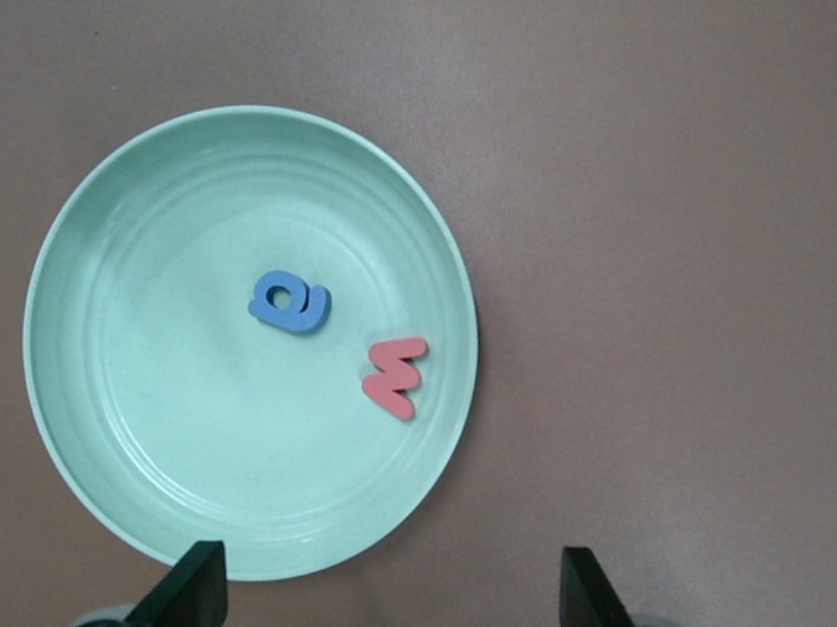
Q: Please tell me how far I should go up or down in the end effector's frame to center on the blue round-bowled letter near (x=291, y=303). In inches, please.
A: Up by 3.1 in.
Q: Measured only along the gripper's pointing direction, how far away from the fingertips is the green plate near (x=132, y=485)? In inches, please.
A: 3.7 in.
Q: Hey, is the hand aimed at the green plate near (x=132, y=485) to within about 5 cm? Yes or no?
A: No.
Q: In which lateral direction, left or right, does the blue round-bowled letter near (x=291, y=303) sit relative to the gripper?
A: Left.
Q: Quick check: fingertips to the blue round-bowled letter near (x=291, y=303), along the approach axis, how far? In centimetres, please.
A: 9.5 cm.
